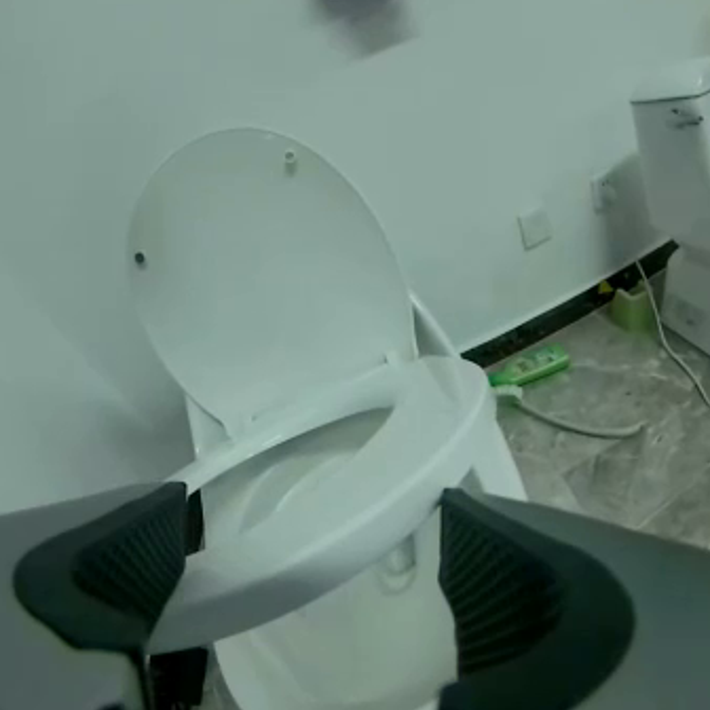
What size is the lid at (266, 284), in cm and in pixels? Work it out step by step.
True size ≈ 37.9 cm
Opposite edges: (205, 136), (310, 390)
Size in the image = √((310 − 205)² + (390 − 136)²) = 275 px
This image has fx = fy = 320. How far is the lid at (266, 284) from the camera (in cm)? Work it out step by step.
Depth = focal length × true size ÷ size in the image = 320 × 37.9 ÷ 275 = 44.1 cm
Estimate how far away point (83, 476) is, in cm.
68.2
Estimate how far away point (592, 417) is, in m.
0.604
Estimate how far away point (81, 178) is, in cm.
60.2
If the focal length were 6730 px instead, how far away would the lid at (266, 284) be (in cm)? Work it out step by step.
Depth = focal length × true size ÷ size in the image = 6730 × 37.9 ÷ 275 = 927.5 cm
